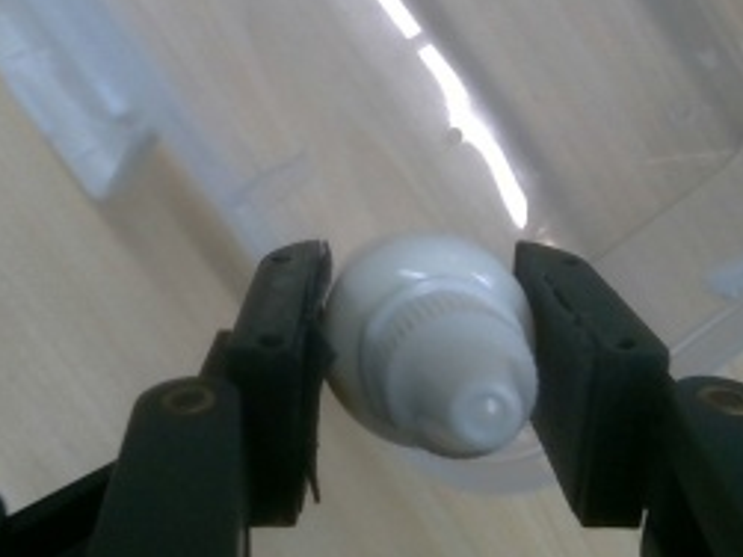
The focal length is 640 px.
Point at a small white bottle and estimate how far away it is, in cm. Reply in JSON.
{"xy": [430, 318], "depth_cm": 7.8}
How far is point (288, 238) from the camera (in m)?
0.249
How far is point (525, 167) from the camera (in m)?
0.253
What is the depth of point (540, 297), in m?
0.092
